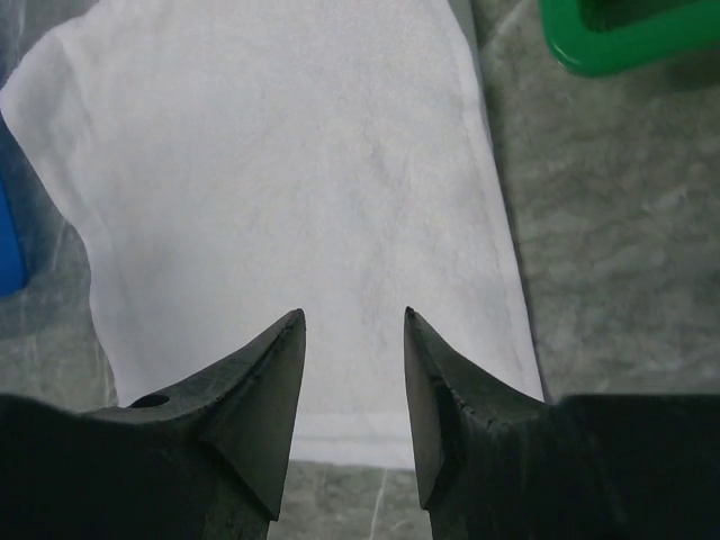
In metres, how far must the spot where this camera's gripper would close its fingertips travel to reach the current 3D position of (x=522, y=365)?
0.118

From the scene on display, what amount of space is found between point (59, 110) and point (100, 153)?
0.066 metres

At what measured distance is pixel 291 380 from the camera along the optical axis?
12.7 cm

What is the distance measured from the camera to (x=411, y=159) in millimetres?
237

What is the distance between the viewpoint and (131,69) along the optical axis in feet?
1.081

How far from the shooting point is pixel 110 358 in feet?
1.299

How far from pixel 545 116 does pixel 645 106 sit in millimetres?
40

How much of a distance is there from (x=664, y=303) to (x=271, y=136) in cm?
23.2

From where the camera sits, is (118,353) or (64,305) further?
(64,305)

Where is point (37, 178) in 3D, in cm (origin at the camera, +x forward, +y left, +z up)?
(41.1, 31.1, 8.4)

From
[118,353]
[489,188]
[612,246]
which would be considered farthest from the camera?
[118,353]

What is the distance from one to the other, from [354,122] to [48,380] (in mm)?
438

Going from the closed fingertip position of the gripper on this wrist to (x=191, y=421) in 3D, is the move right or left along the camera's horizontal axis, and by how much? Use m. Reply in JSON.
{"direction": "left", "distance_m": 0.019}

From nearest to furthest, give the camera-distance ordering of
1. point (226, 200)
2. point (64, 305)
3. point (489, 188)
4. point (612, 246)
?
point (612, 246), point (489, 188), point (226, 200), point (64, 305)

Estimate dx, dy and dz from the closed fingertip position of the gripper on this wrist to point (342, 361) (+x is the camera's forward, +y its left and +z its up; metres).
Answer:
(0.122, 0.011, -0.039)

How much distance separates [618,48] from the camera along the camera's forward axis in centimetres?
13.7

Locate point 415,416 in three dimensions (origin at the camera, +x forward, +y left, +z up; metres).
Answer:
(0.115, -0.012, -0.039)

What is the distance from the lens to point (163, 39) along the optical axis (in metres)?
0.309

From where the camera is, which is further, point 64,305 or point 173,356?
point 64,305

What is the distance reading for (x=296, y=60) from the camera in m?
0.262

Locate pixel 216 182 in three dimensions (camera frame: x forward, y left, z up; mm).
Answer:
(305, 106, 59)

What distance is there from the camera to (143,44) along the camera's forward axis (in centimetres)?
32.0

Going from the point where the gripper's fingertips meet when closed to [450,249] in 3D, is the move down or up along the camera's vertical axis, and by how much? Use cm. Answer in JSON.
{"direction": "up", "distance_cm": 2.8}

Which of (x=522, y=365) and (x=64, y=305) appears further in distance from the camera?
(x=64, y=305)

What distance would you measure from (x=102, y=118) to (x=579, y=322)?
376 millimetres

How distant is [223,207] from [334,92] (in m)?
0.112

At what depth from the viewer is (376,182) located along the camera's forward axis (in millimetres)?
248
